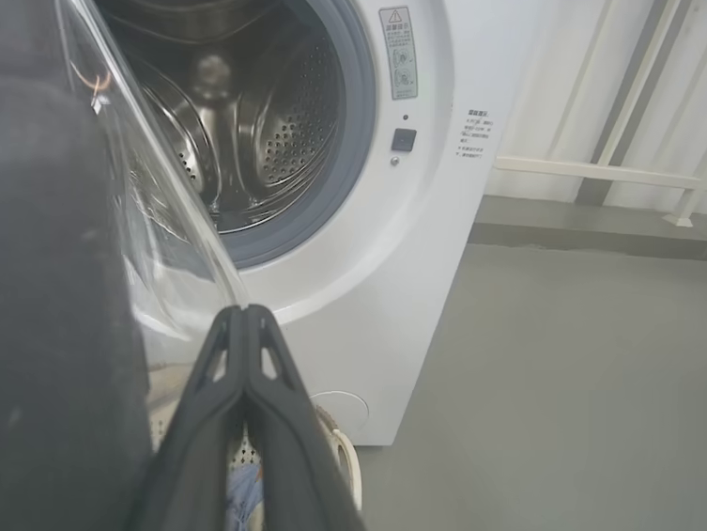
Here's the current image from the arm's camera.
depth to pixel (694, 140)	148 cm
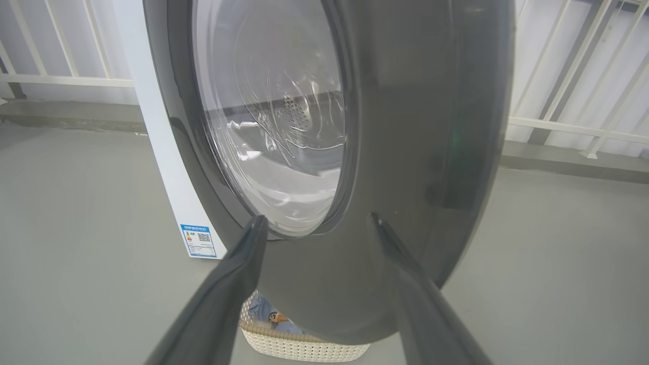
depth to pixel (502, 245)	77 cm
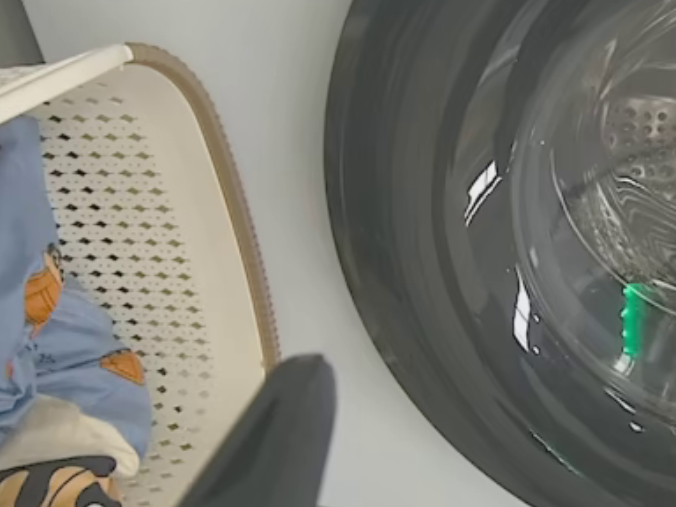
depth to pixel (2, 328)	47 cm
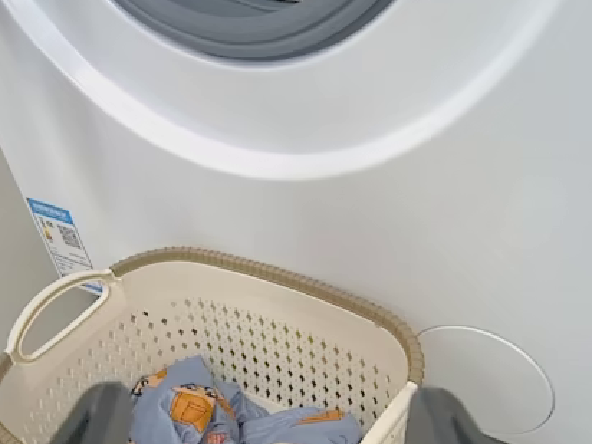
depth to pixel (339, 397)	54 cm
